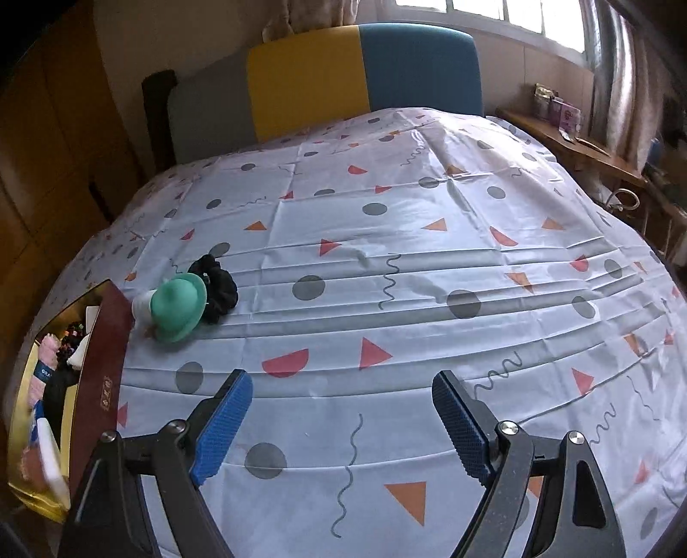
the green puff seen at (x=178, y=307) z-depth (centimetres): 20.9
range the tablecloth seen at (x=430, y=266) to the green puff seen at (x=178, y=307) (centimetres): 23.8
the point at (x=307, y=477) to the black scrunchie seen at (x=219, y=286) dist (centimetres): 18.1
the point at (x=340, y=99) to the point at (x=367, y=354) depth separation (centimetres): 44.2
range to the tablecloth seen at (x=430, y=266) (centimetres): 24.0
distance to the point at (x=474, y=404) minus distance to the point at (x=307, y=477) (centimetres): -5.9
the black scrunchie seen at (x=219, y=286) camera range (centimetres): 23.0
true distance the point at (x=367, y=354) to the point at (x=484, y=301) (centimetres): 11.3
